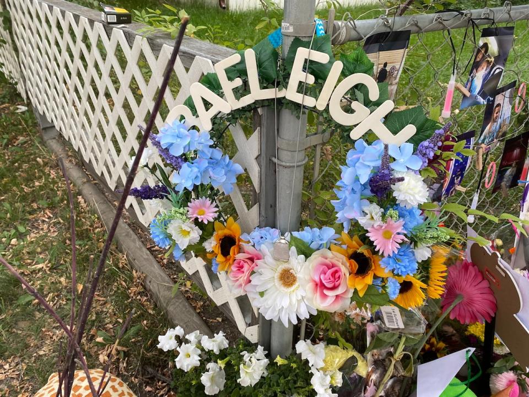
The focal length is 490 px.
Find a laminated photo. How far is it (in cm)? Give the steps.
Pixel: (487, 65)
Opposite edges: (471, 106), (504, 26)
Size in pixels = sqrt((504 - 471)**2 + (106 - 26)**2) = 87 px
Real size ~ 15.8 cm
Distance from the camera = focal length * real size / size in pixels = 490 * 15.8 / 87 = 89.0 cm
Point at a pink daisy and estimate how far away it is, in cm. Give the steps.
Pixel: (470, 294)
Opposite edges: (455, 263), (480, 322)
Size in pixels = sqrt((480 - 455)**2 + (322 - 263)**2) = 64 px
Real size ~ 10.8 cm
Distance from the camera = focal length * real size / size in pixels = 490 * 10.8 / 64 = 82.7 cm
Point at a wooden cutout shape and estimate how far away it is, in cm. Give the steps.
Pixel: (303, 75)
Opposite edges: (296, 101), (311, 49)
Size in pixels = sqrt((311 - 296)**2 + (101 - 49)**2) = 54 px
Real size ~ 7.1 cm
Distance from the camera = focal length * real size / size in pixels = 490 * 7.1 / 54 = 64.4 cm
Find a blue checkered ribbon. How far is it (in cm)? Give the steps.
Pixel: (279, 37)
Opposite edges: (268, 39), (323, 26)
Size in pixels = sqrt((323 - 268)**2 + (39 - 26)**2) = 57 px
Real size ~ 8.1 cm
Distance from the camera = focal length * real size / size in pixels = 490 * 8.1 / 57 = 69.6 cm
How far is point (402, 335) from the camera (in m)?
0.82
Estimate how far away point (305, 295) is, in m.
0.71
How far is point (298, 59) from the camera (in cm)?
63.7
